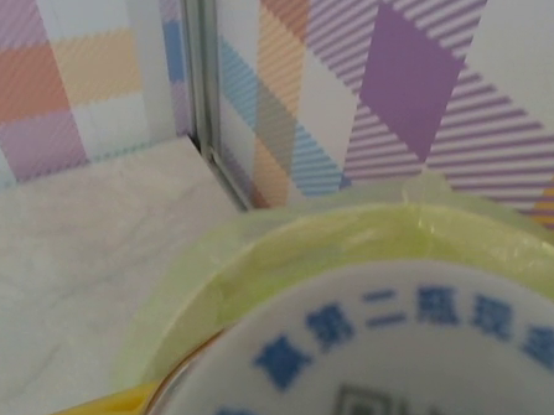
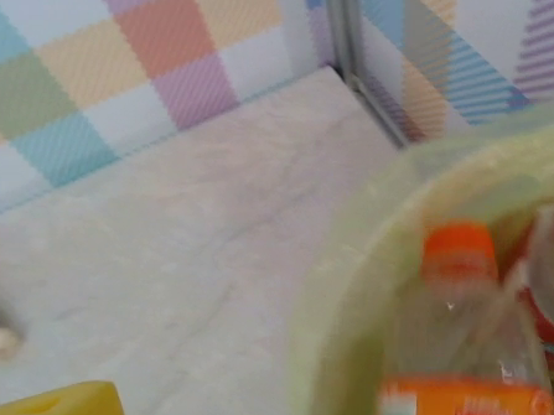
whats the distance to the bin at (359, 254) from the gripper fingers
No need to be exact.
Estimated at 9 cm.

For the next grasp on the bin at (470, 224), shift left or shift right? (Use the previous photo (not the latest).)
That's right.

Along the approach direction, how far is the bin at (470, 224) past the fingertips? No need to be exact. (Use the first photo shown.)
About 17 cm along the axis.

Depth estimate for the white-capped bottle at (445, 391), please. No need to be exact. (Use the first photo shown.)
Roughly 5 cm.

